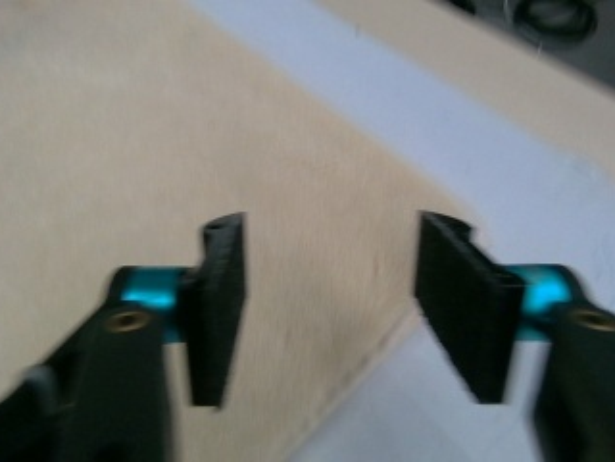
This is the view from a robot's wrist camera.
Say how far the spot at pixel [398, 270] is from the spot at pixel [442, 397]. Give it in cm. The distance is about 5.5 cm.
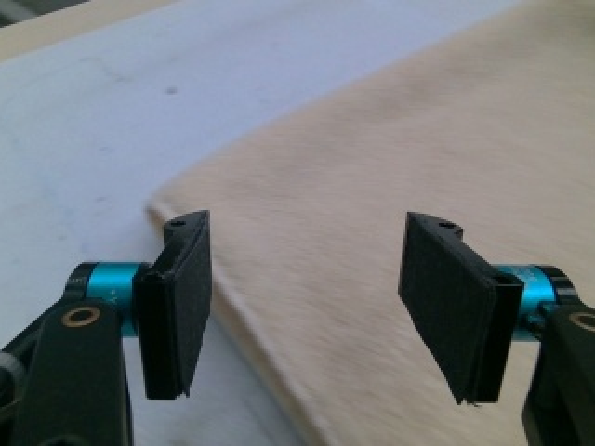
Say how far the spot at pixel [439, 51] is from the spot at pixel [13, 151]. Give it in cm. The distance is about 26.0 cm.
